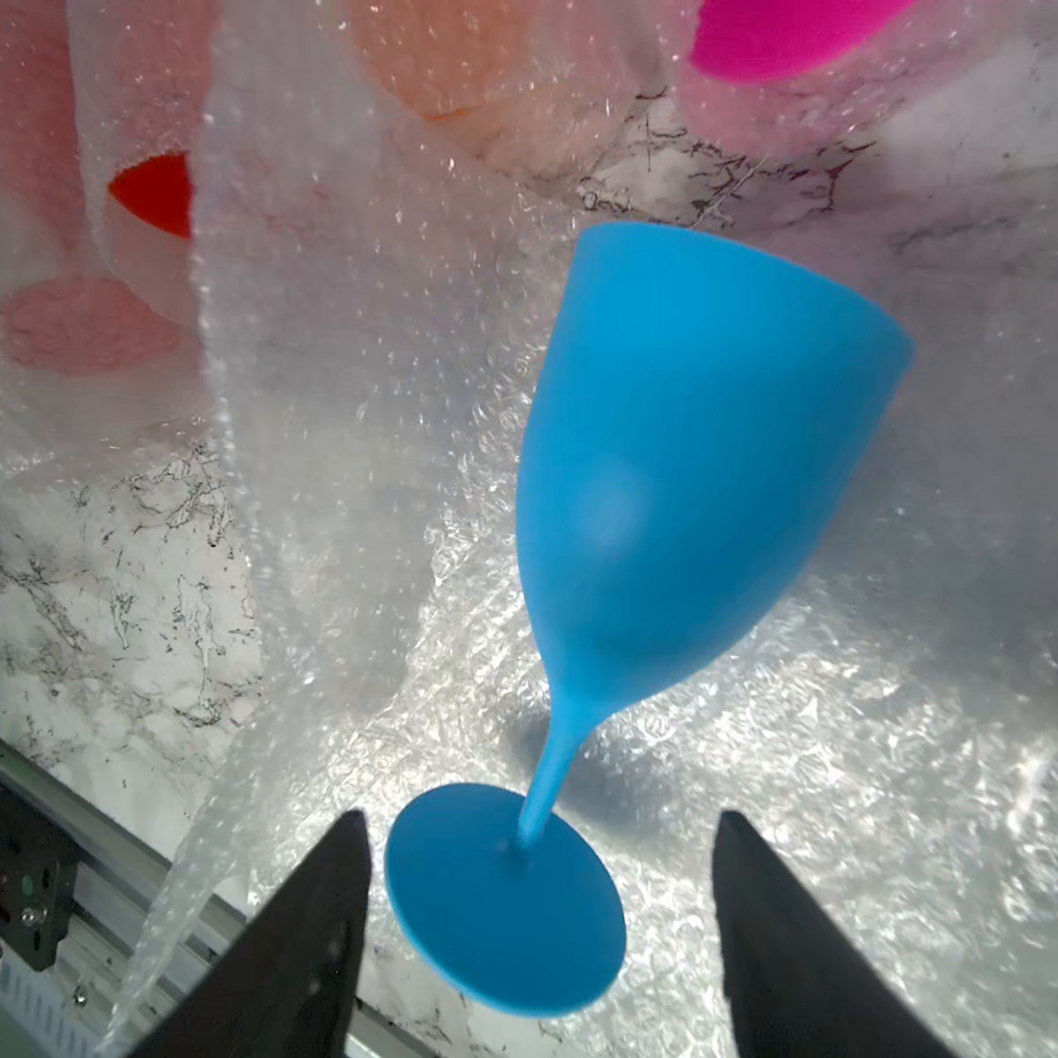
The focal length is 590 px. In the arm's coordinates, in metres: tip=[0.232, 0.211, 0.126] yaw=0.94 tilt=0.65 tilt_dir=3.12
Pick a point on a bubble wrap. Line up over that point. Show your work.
Bubble wrap: pixel (921, 726)
Spot straight below the gripper: (682, 695)
Gap right in the image: about 0.069 m
Gap up in the image: about -0.001 m
Image right, in the arm's axes = (cos(yaw), sin(yaw)) = (cos(0.94), sin(0.94)) = (0.590, 0.808)
Image up, in the arm's axes = (-sin(yaw), cos(yaw)) = (-0.808, 0.590)
Move = gap right * image right + gap up * image up = 0.069 * (0.590, 0.808) + (-0.001) * (-0.808, 0.590) = (0.042, 0.055) m
Target = tip + move = (0.232, 0.211) + (0.042, 0.055) = (0.274, 0.266) m
Distance to move = sqrt(0.042^2 + 0.055^2) = 0.069 m
Already lined up (within 0.02 m)? 0.069 >= 0.02, so no
